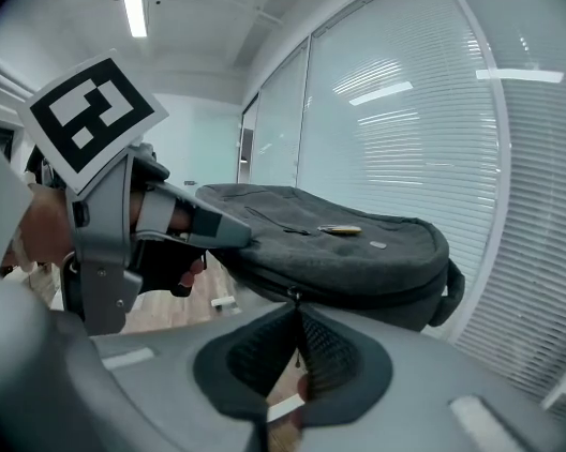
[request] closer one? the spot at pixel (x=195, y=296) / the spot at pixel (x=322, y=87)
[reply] The spot at pixel (x=322, y=87)
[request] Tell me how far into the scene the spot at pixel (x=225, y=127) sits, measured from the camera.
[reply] 8ft
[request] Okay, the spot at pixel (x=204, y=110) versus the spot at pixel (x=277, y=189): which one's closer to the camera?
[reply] The spot at pixel (x=277, y=189)
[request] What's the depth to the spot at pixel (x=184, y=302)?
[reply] 4ft
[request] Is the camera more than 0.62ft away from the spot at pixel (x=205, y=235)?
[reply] Nope
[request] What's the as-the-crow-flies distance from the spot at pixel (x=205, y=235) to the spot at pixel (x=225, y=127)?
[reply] 10ft
